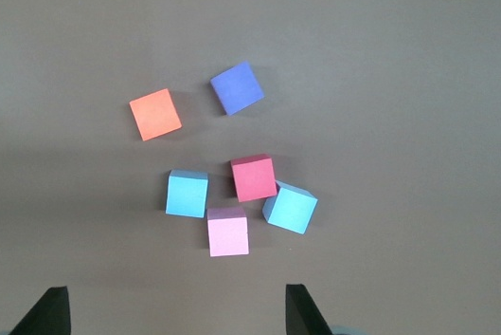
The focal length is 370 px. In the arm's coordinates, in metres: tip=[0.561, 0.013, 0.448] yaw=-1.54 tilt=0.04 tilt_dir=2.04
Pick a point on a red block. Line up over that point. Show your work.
Red block: pixel (253, 171)
Going straight down, the gripper lands at: (202, 157)
Error right in the picture ≈ 0.078 m
Error up in the picture ≈ -0.014 m
Picture right, in the arm's axes = (cos(yaw), sin(yaw)) = (cos(-1.54), sin(-1.54)) = (0.031, -1.000)
Picture up, in the arm's axes = (-sin(yaw), cos(yaw)) = (1.000, 0.031)
Move = error right × picture right + error up × picture up = 0.078 × (0.031, -1.000) + (-0.014) × (1.000, 0.031) = (-0.012, -0.078) m
Goal = tip + move = (0.561, 0.013) + (-0.012, -0.078) = (0.549, -0.065) m
Length of the move = √((-0.012)² + (-0.078)²) = 0.079 m
Lined up before the move (within 0.02 m)? 0.079 ≥ 0.02, so no
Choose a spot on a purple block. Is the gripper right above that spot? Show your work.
Purple block: pixel (228, 225)
Going straight down, the gripper lands at: (202, 157)
Error right in the picture ≈ 0.040 m
Error up in the picture ≈ -0.097 m
Picture right, in the arm's axes = (cos(yaw), sin(yaw)) = (cos(-1.54), sin(-1.54)) = (0.031, -1.000)
Picture up, in the arm's axes = (-sin(yaw), cos(yaw)) = (1.000, 0.031)
Move = error right × picture right + error up × picture up = 0.040 × (0.031, -1.000) + (-0.097) × (1.000, 0.031) = (-0.096, -0.043) m
Goal = tip + move = (0.561, 0.013) + (-0.096, -0.043) = (0.465, -0.030) m
Length of the move = √((-0.096)² + (-0.043)²) = 0.105 m
Lined up (within 0.02 m)? 0.105 ≥ 0.02, so no
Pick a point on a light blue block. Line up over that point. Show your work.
Light blue block: pixel (187, 185)
Going straight down, the gripper lands at: (202, 157)
Error right in the picture ≈ -0.022 m
Error up in the picture ≈ -0.033 m
Picture right, in the arm's axes = (cos(yaw), sin(yaw)) = (cos(-1.54), sin(-1.54)) = (0.031, -1.000)
Picture up, in the arm's axes = (-sin(yaw), cos(yaw)) = (1.000, 0.031)
Move = error right × picture right + error up × picture up = -0.022 × (0.031, -1.000) + (-0.033) × (1.000, 0.031) = (-0.034, 0.021) m
Goal = tip + move = (0.561, 0.013) + (-0.034, 0.021) = (0.527, 0.034) m
Length of the move = √((-0.034)² + 0.021²) = 0.040 m
Lined up before the move (within 0.02 m)? 0.040 ≥ 0.02, so no
